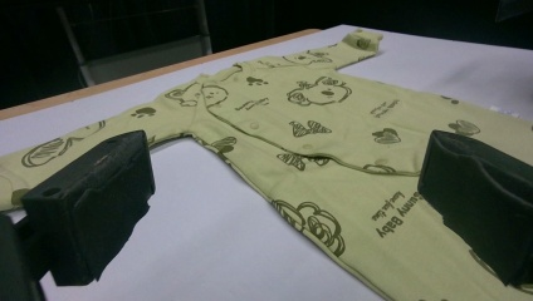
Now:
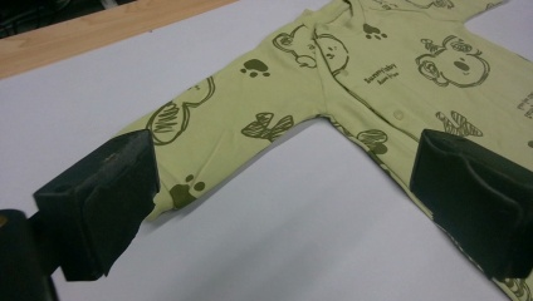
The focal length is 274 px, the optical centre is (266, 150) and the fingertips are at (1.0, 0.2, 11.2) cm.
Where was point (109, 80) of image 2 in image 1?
[15, 131]
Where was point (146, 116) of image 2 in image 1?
[28, 148]
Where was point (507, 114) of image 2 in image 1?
[358, 117]
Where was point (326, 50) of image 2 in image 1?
[207, 94]
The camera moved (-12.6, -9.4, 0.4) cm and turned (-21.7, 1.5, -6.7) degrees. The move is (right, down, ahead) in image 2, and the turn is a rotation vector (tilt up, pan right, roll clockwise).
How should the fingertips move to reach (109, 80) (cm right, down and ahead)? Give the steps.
Same point in image 1: (15, 131)
Lens distortion: small
Corrected for the turn = (15, 131) rotated by (21.7, -1.5, 6.7) degrees = (-22, -20)
Disparity in x = -22 − 109 = -131 px
Pixels from centre = -22 − 266 = -288 px
Depth = (focal length × move right − pixels from centre × move ahead) / disparity = (274 × (-12.6) − (-288) × 0.4) / (-131) = (-3452.4 − (-115.2)) / (-131) = -3337.2 / (-131) = 25.5 cm
Right of the camera = (x − centre x) × depth / focal length = (109 − 266) × 25.5 / 274 = -14.6 cm
Down from the camera = (y − centre y) × depth / focal length = (80 − 150) × 25.5 / 274 = -6.5 cm
From the fingertips = (right, down, depth) − fingertips = (-14.6, -6.5, 25.5) − (1.0, 0.2, 11.2) = (-15.6, -6.7, 14.3) cm
Between the fingers? no
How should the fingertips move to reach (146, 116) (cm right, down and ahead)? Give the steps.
Same point in image 1: (28, 148)
Lens distortion: small
Corrected for the turn = (28, 148) rotated by (21.7, -1.5, 6.7) degrees = (-2, 4)
Disparity in x = -2 − 146 = -148 px
Pixels from centre = -2 − 266 = -268 px
Depth = (focal length × move right − pixels from centre × move ahead) / disparity = (274 × (-12.6) − (-268) × 0.4) / (-148) = (-3452.4 − (-107.2)) / (-148) = -3345.2 / (-148) = 22.6 cm
Right of the camera = (x − centre x) × depth / focal length = (146 − 266) × 22.6 / 274 = -9.9 cm
Down from the camera = (y − centre y) × depth / focal length = (116 − 150) × 22.6 / 274 = -2.8 cm
From the fingertips = (right, down, depth) − fingertips = (-9.9, -2.8, 22.6) − (1.0, 0.2, 11.2) = (-10.9, -3.0, 11.4) cm
Between the fingers? no
